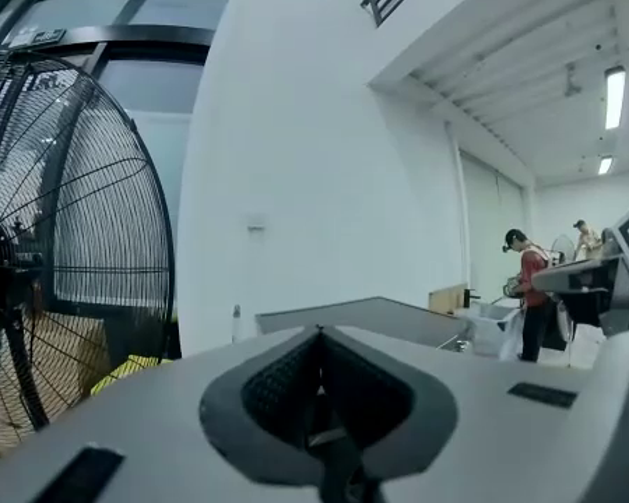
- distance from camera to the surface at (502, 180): 3.02 m.
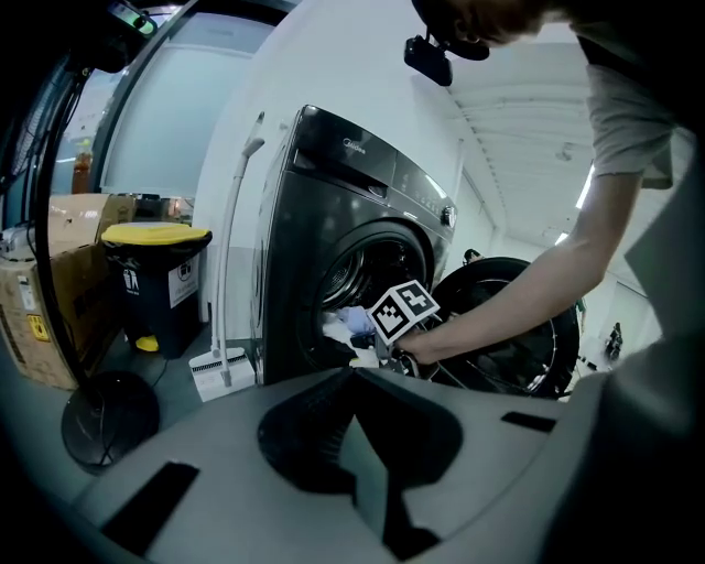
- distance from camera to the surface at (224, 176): 0.63 m.
